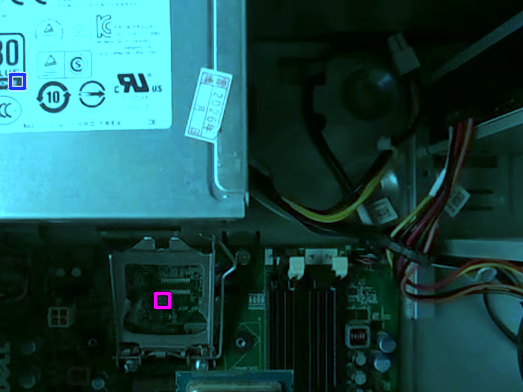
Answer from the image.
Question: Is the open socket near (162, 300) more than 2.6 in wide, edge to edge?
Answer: nope

